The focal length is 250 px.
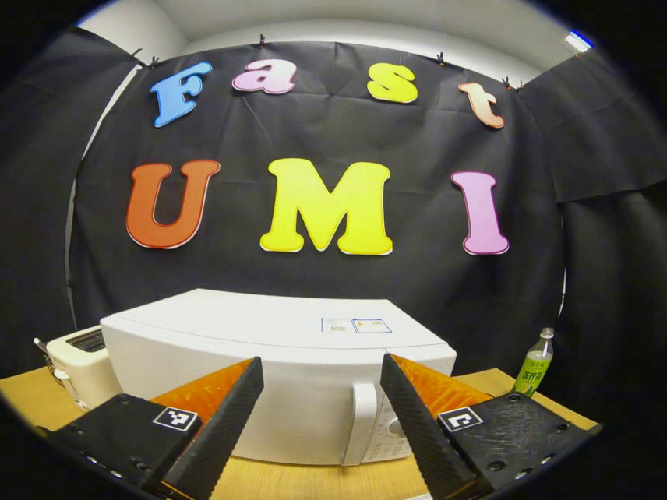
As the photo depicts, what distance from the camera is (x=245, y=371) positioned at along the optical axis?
12.3 centimetres

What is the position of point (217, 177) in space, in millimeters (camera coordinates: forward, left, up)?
(595, 310, 223)

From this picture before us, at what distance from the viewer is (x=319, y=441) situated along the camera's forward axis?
0.605 ft

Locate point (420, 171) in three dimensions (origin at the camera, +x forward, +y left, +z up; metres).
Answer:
(0.637, -0.245, 0.249)

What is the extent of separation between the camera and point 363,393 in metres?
0.181

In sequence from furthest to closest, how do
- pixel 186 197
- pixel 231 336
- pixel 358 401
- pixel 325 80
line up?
pixel 325 80, pixel 186 197, pixel 231 336, pixel 358 401

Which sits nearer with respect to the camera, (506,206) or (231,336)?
(231,336)

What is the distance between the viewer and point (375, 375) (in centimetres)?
18.9

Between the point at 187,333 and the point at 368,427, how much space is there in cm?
20.5

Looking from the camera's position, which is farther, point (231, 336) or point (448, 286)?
point (448, 286)

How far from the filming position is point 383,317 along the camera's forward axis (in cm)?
33.9

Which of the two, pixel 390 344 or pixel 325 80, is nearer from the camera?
pixel 390 344

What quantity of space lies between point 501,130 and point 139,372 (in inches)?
45.79

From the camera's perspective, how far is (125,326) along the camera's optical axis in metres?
0.182

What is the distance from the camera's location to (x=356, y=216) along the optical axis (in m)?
0.616

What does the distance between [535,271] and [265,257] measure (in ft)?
2.700

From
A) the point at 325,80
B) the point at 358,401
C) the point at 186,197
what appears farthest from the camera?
the point at 325,80

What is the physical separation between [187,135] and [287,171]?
0.364 meters

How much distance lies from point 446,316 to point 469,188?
0.415 metres

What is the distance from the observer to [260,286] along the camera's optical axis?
0.580 m

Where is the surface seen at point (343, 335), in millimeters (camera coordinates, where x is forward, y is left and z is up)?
(256, -11, -105)

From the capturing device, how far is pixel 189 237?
1.842 feet

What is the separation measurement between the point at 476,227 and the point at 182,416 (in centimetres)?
73.2
